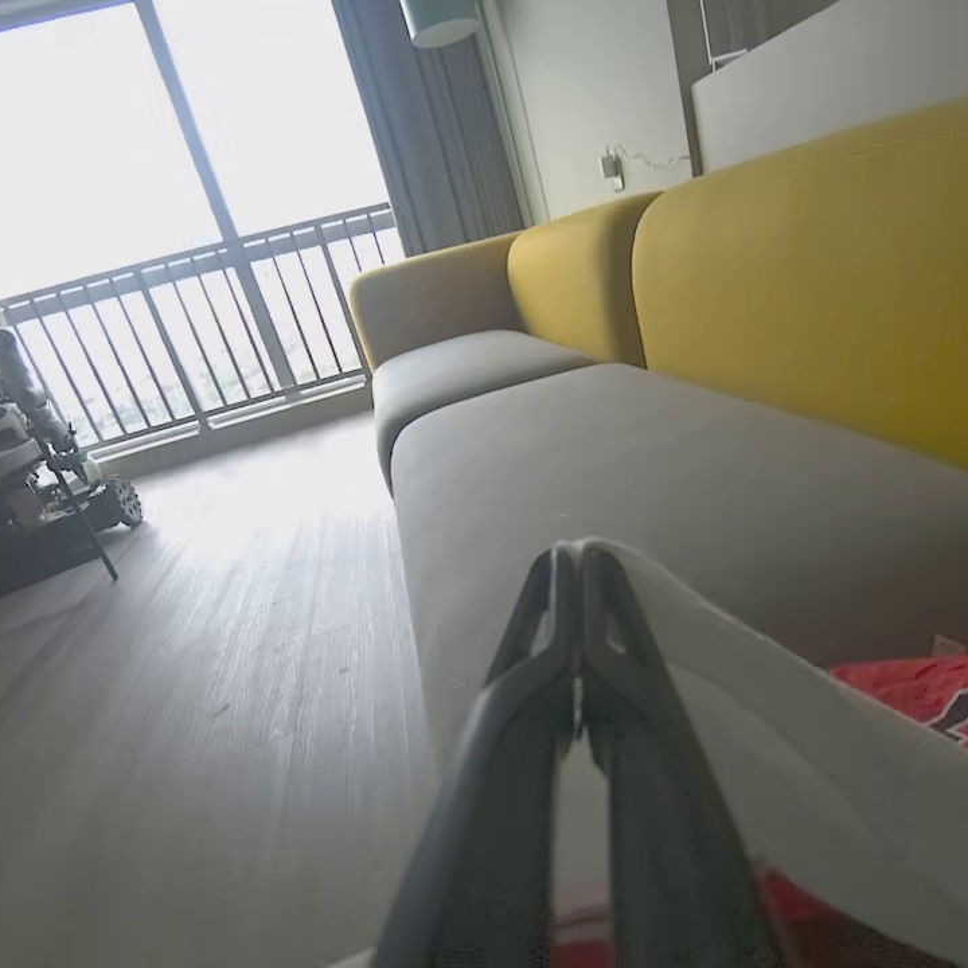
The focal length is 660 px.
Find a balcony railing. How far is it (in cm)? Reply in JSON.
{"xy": [156, 347], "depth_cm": 335.2}
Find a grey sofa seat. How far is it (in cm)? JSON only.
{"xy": [496, 365], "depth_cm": 166.7}
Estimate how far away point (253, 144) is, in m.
3.190
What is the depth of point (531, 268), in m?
2.178
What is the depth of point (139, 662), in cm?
145.3
